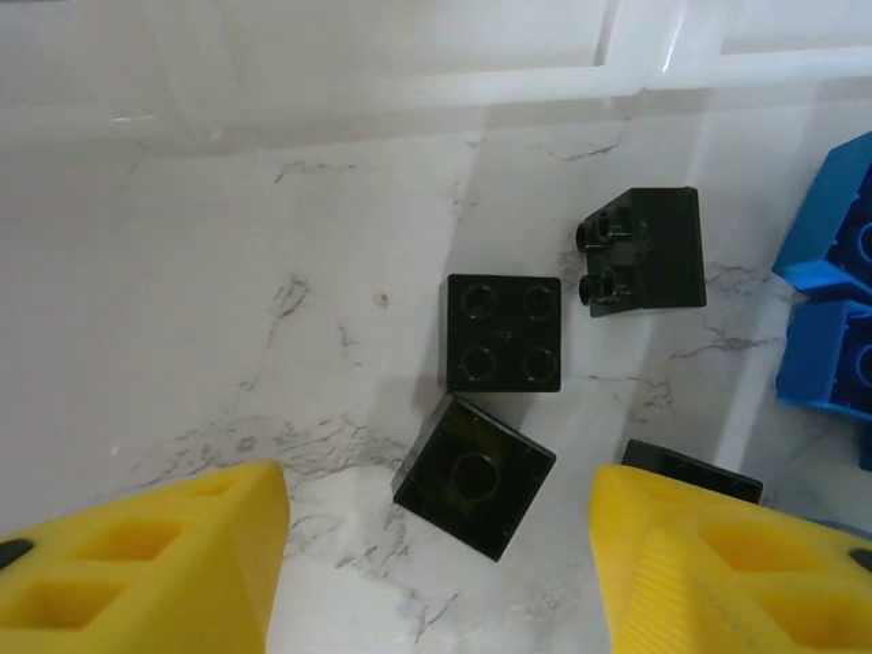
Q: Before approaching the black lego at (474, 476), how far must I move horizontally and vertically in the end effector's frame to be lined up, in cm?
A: The gripper should go 0.9 centimetres right and 2.9 centimetres down.
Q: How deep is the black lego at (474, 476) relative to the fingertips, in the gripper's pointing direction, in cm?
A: 3.3 centimetres in the pointing direction.
